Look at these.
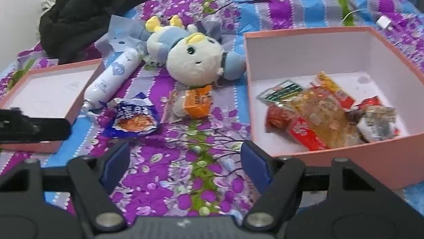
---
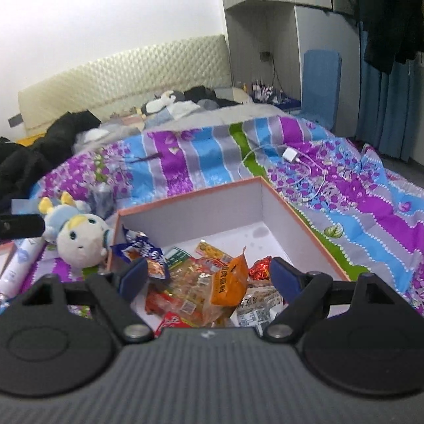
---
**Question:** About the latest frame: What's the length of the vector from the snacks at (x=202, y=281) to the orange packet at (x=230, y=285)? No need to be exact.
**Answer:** Around 105 mm

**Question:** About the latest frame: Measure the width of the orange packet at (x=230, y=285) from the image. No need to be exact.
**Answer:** Around 48 mm

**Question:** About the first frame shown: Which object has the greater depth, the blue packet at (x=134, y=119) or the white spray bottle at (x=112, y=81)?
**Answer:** The white spray bottle

